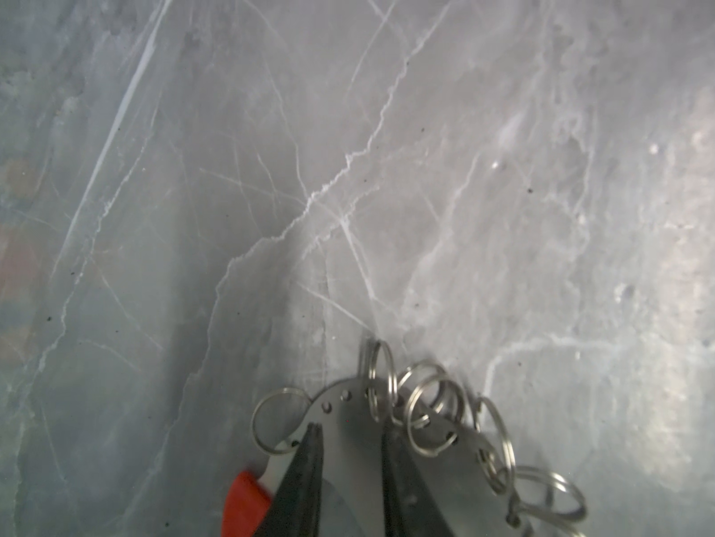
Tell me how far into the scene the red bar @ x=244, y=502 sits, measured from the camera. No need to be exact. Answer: Along the camera's viewing axis, the red bar @ x=244, y=502 is 12 centimetres out.
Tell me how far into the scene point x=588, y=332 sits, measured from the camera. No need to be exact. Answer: Along the camera's viewing axis, point x=588, y=332 is 9 centimetres out.
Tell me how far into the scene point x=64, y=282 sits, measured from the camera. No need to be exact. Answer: Along the camera's viewing axis, point x=64, y=282 is 15 centimetres out.
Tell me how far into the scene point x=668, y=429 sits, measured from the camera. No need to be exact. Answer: Along the camera's viewing axis, point x=668, y=429 is 8 centimetres out.
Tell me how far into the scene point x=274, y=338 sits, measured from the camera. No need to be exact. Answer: Along the camera's viewing axis, point x=274, y=338 is 12 centimetres out.
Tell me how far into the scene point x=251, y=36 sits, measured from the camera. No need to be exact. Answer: Along the camera's viewing axis, point x=251, y=36 is 12 centimetres out.
